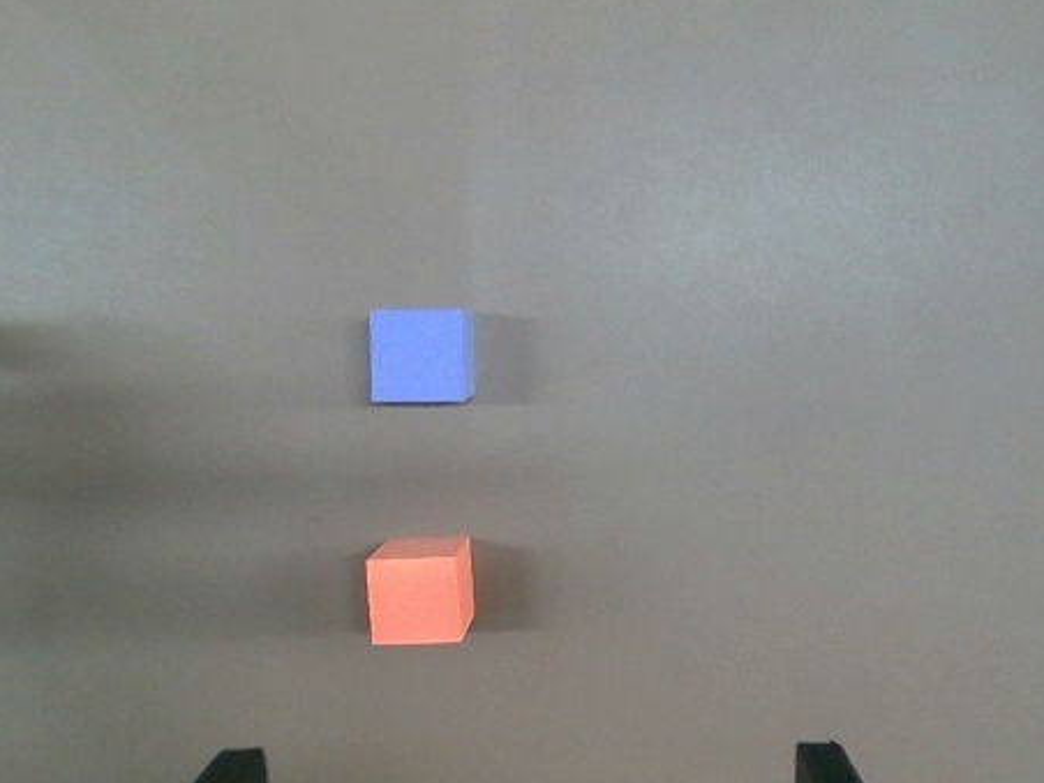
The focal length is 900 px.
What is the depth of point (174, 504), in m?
0.663
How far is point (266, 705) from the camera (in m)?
0.682
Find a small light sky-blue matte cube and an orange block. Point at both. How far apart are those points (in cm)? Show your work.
Small light sky-blue matte cube: at (419, 345), depth ≈ 58.3 cm
Orange block: at (419, 580), depth ≈ 60.6 cm
Difference across the image ≈ 15.7 cm
Depth difference = 60.6 − 58.3 = 2.3 cm
Total distance = √(difference across the image² + depth difference²) = √(15.7² + 2.3²) = 15.9 cm
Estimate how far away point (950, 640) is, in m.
0.661
